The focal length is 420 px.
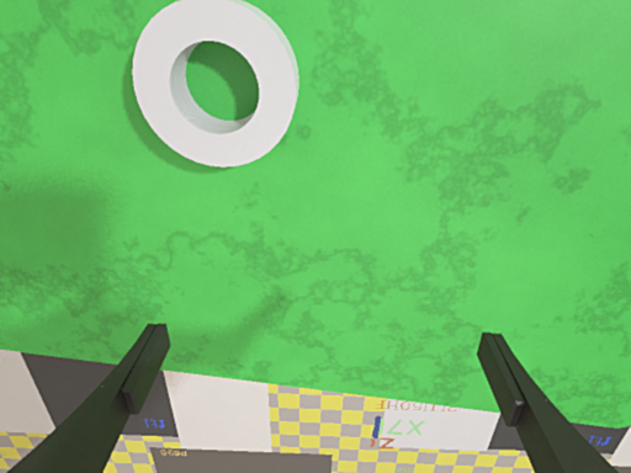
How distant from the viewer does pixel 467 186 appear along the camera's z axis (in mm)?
184

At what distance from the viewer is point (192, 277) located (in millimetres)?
214

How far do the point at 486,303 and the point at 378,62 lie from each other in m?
0.133

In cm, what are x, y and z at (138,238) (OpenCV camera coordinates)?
(-8.6, 0.1, 20.3)

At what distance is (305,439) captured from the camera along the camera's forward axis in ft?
0.914

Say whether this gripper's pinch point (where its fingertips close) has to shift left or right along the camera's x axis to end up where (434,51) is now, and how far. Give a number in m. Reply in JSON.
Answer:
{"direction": "right", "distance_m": 0.043}

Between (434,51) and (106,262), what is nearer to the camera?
(434,51)

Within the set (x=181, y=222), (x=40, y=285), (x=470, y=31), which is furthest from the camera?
(x=40, y=285)

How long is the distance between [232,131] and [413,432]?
224mm

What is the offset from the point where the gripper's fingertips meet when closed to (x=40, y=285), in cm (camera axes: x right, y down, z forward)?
(-14.7, -0.1, 11.1)

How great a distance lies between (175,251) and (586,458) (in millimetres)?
179

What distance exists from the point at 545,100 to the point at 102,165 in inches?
7.36

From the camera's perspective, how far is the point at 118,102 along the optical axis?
171 mm

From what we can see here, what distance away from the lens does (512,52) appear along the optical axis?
157 millimetres

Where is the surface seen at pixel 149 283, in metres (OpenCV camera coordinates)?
(-0.086, 0.025, 0.217)

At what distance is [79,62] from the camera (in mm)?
163

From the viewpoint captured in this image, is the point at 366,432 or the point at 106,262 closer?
the point at 106,262

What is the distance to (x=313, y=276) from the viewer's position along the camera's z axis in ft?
0.693

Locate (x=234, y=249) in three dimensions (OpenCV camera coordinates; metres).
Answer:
(-0.040, 0.006, 0.205)

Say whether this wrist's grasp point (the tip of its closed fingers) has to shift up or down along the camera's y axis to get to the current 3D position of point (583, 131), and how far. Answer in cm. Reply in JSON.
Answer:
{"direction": "up", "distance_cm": 6.9}

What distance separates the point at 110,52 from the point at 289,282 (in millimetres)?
127

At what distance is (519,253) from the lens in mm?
201

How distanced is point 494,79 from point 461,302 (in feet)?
0.360

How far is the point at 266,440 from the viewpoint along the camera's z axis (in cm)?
28.0

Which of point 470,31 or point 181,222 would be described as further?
point 181,222

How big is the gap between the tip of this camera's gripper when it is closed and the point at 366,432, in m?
0.197

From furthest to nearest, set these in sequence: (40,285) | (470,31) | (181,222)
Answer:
(40,285) → (181,222) → (470,31)
